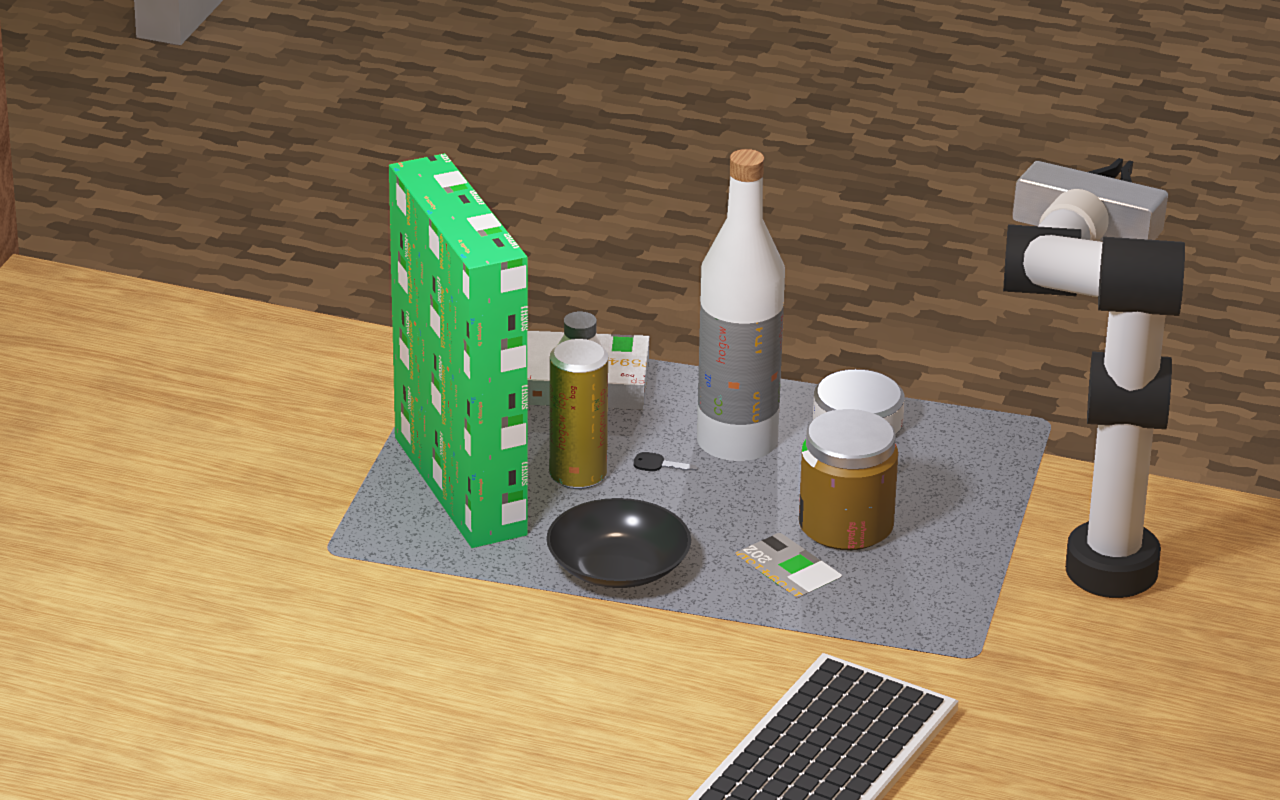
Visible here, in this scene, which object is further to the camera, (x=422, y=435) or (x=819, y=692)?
(x=422, y=435)

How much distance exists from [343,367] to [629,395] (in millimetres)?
283

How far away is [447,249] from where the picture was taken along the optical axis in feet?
11.298

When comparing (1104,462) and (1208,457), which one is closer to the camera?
(1104,462)

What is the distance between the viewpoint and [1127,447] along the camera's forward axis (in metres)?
3.441

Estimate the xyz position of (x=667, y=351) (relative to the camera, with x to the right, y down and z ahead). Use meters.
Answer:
(0.039, -0.068, 5.604)

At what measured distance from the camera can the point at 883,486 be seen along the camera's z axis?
11.598 ft

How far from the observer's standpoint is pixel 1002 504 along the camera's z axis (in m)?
3.631

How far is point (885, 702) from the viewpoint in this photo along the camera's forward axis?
3351mm

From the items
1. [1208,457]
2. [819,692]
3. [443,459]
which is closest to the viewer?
[819,692]

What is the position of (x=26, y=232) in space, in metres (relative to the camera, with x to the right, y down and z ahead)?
(-0.903, -0.247, 5.853)

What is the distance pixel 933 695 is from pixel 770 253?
0.465m

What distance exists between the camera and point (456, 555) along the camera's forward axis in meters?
3.550

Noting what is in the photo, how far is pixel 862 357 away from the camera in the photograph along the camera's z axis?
5.599 metres

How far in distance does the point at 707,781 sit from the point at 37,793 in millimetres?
549

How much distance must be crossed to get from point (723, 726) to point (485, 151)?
2.825 meters

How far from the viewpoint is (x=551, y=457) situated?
3.637 meters
